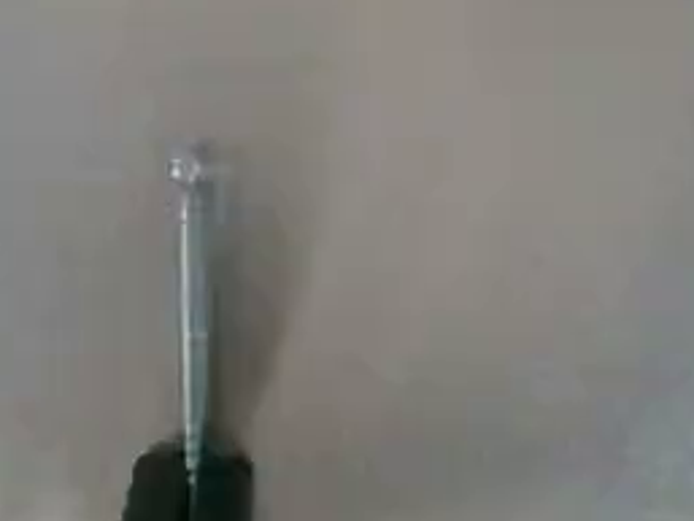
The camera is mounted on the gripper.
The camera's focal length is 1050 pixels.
**In this picture, how far from the camera is the test tube brush at pixel (193,303) (centimetres)?**
15.5 centimeters

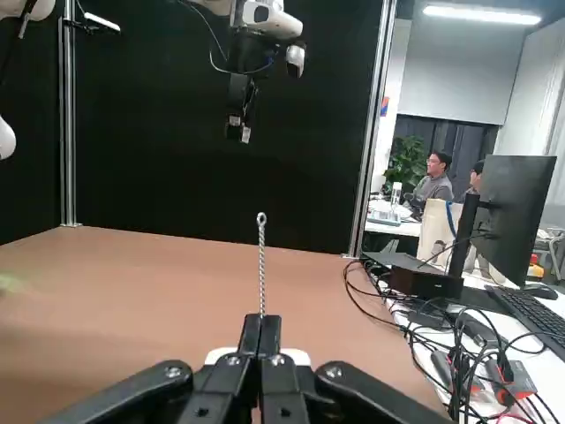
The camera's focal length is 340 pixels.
**In this picture, how far from the camera is the spot at pixel (21,67) (centimetres)?**
109.3 centimeters

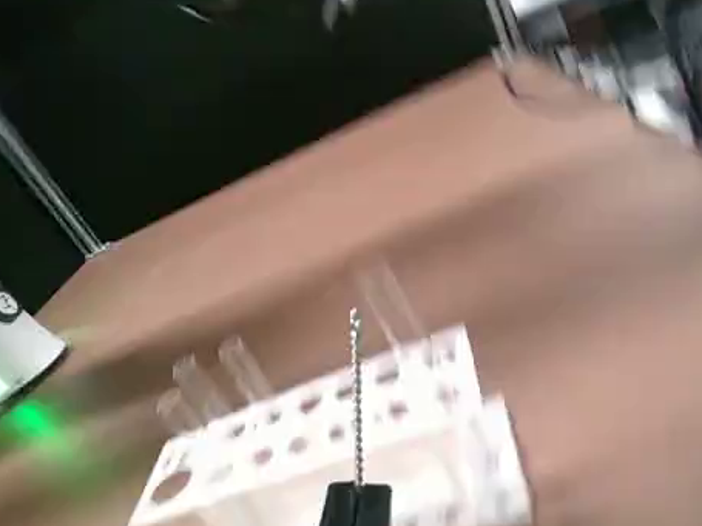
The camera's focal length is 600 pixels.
**In this picture, how far from the camera is the spot at pixel (309,500) (centimetres)?**
34.8 centimeters

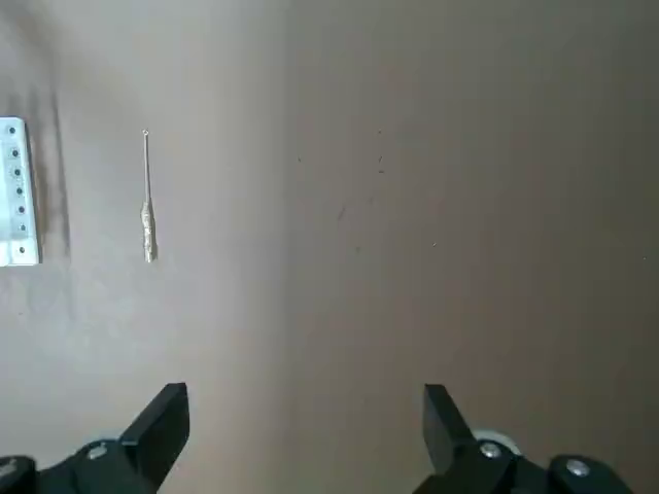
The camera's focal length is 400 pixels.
**In this picture, how far from the camera is the test tube brush at pixel (147,201) (centimetres)?**
59.7 centimeters

